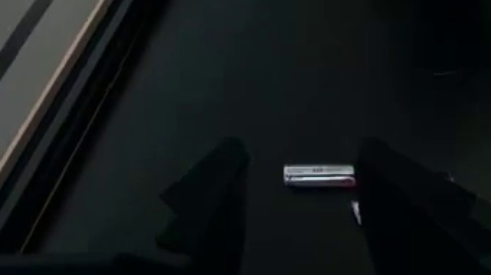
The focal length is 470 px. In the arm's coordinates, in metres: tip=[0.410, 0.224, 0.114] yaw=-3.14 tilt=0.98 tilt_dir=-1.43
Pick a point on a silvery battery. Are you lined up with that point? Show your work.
Silvery battery: pixel (320, 173)
Going straight down, the gripper lands at: (328, 267)
Offset right in the picture ≈ 0.001 m
Offset up in the picture ≈ 0.038 m
Picture right, in the arm's axes = (cos(yaw), sin(yaw)) = (cos(-3.14), sin(-3.14)) = (-1.000, -0.002)
Picture up, in the arm's axes = (-sin(yaw), cos(yaw)) = (0.002, -1.000)
Move = offset right × picture right + offset up × picture up = 0.001 × (-1.000, -0.002) + 0.038 × (0.002, -1.000) = (-0.001, -0.038) m
Goal = tip + move = (0.410, 0.224) + (-0.001, -0.038) = (0.409, 0.186) m
Length of the move = √((-0.001)² + (-0.038)²) = 0.038 m
Lined up (within 0.02 m)? 0.038 ≥ 0.02, so no
